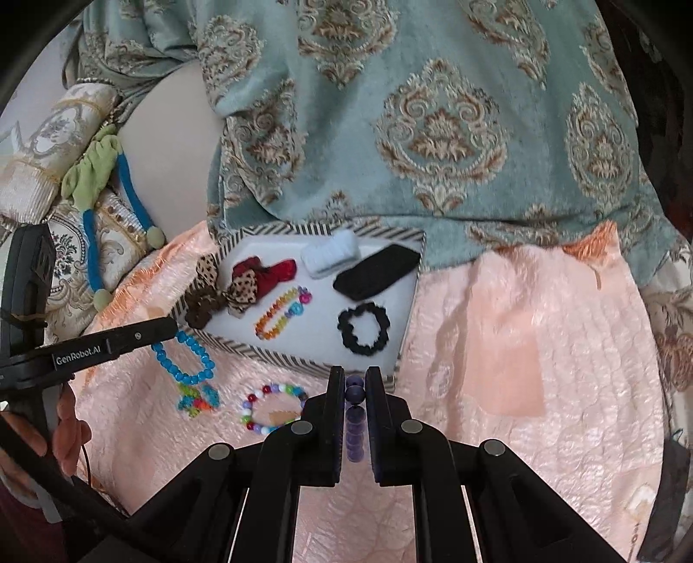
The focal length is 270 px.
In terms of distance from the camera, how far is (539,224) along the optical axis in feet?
1.127

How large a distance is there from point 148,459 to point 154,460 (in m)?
0.013

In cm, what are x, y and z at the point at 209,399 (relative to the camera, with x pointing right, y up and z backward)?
(-15.8, -10.3, -26.0)

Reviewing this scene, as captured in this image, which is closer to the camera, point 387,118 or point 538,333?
point 538,333

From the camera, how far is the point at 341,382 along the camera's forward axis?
109mm

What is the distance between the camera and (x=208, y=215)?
1.573ft

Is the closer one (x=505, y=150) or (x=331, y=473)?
(x=331, y=473)

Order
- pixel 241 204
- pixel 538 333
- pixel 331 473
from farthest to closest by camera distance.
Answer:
pixel 241 204 → pixel 538 333 → pixel 331 473

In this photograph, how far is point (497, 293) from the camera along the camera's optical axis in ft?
0.957

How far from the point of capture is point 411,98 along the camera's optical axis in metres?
0.316

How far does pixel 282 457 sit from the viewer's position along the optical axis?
6.4cm

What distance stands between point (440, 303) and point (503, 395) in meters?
0.135

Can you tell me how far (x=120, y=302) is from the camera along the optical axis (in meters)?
0.443

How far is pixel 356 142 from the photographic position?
0.376 m

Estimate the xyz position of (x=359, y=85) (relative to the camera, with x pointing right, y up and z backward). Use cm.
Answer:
(1.7, 36.8, -32.8)

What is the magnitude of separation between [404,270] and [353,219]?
0.487 feet

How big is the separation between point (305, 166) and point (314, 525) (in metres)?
0.496

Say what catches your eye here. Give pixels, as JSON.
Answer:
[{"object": "purple matte bead bracelet", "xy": [355, 426]}, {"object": "multicoloured round-bead bracelet", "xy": [273, 407]}]
